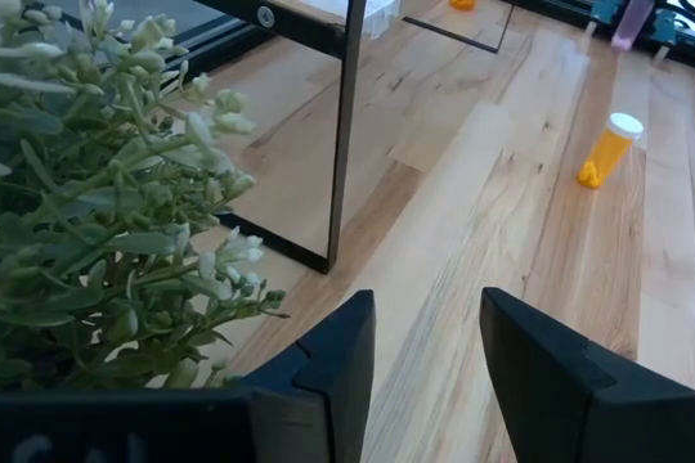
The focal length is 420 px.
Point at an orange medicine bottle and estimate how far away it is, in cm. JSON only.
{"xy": [623, 130], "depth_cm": 31.9}
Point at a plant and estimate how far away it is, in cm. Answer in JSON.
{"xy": [103, 185], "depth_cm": 9.1}
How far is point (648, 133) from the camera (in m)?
0.450
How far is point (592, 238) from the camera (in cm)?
32.2
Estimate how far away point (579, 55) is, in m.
0.564
